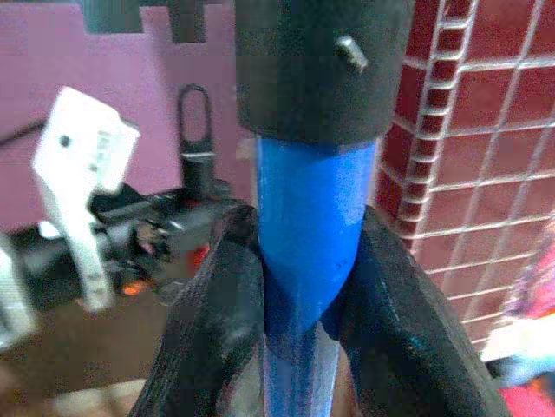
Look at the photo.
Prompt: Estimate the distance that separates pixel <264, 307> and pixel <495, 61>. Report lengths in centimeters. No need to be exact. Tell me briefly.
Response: Roughly 25 cm.

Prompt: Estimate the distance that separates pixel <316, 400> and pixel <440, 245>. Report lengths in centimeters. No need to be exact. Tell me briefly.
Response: Roughly 26 cm.

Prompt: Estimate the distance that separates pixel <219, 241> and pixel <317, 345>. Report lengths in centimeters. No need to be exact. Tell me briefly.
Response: Roughly 3 cm.

